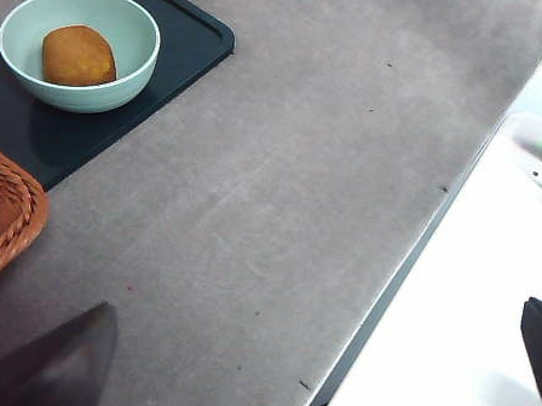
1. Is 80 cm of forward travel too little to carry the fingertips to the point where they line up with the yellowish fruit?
Nope.
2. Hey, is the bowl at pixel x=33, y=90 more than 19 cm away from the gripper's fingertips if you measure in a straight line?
Yep.
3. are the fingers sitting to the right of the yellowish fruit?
Yep.
